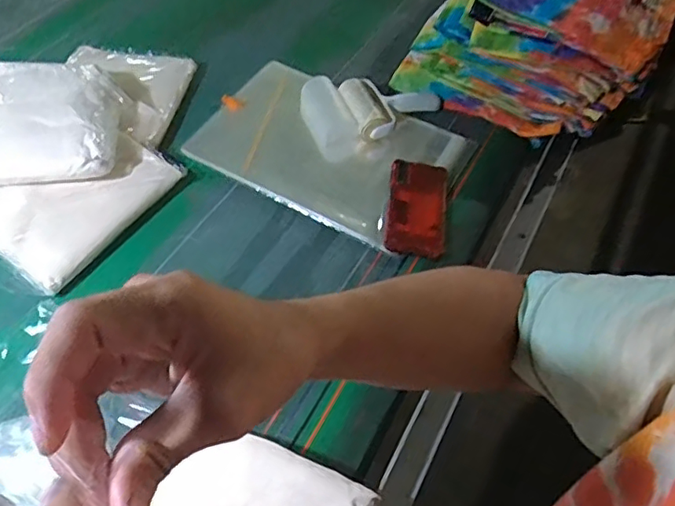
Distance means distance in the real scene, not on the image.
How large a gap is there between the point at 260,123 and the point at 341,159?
5.30 inches

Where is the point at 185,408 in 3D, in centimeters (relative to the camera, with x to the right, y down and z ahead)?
(-5.8, 6.0, 21.3)

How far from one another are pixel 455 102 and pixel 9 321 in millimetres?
716

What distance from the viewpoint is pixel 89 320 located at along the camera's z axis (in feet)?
0.611

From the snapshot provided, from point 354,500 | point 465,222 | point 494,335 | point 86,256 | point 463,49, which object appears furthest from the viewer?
point 463,49

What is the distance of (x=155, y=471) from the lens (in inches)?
8.02

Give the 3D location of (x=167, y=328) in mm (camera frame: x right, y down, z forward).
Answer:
(-62, 28, 204)

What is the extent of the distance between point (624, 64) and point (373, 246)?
45.1 centimetres

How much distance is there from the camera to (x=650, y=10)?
2.779ft

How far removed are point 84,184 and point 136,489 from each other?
2.077ft

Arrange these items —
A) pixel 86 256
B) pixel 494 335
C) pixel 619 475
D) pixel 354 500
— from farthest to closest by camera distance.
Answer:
pixel 86 256 → pixel 354 500 → pixel 494 335 → pixel 619 475

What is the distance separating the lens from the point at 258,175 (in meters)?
0.803

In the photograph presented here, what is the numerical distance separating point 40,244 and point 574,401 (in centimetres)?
62.6

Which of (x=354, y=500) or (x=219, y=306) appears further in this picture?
(x=354, y=500)

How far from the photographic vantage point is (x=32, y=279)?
0.669 meters

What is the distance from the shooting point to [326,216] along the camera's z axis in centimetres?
77.6

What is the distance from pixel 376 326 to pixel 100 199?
0.552 m

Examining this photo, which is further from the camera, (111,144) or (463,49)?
(463,49)

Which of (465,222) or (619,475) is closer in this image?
(619,475)

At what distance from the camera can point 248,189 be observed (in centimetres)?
79.9

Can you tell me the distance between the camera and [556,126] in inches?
35.04

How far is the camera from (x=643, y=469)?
0.302 metres

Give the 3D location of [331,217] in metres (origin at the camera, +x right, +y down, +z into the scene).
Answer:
(-0.008, -0.049, 0.777)
